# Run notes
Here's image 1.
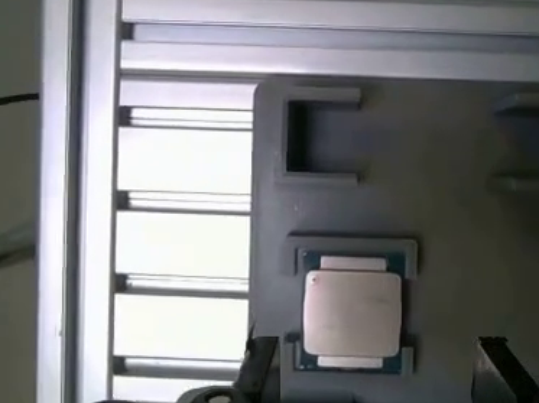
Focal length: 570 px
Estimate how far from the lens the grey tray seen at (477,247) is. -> 9.9 inches
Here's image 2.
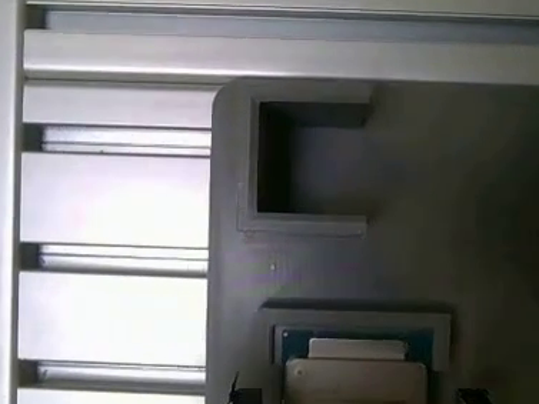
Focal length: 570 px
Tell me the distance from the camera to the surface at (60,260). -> 7.7 inches
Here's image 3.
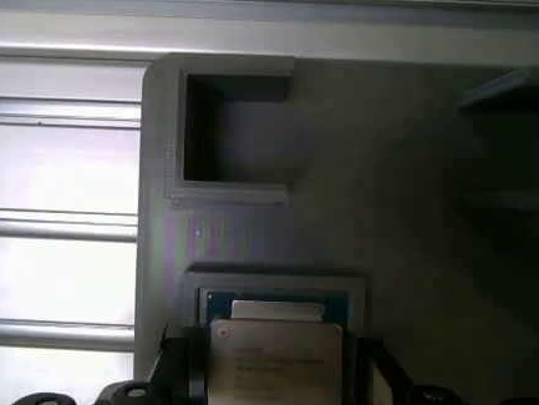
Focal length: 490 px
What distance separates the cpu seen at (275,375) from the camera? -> 6.1 inches
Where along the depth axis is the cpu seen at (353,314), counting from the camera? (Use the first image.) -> 9.7 inches
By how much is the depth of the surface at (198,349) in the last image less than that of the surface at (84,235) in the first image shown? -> 5.0 inches
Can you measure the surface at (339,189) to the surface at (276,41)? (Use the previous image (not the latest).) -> 2.1 inches
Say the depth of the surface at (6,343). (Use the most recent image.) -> 6.7 inches
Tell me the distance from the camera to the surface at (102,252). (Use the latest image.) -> 6.7 inches
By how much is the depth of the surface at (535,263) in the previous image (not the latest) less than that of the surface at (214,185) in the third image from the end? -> 4.0 inches
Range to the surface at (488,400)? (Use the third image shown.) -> 6.9 inches
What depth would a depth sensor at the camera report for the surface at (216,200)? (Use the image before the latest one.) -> 7.2 inches
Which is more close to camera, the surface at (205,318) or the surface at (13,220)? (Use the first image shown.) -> the surface at (205,318)
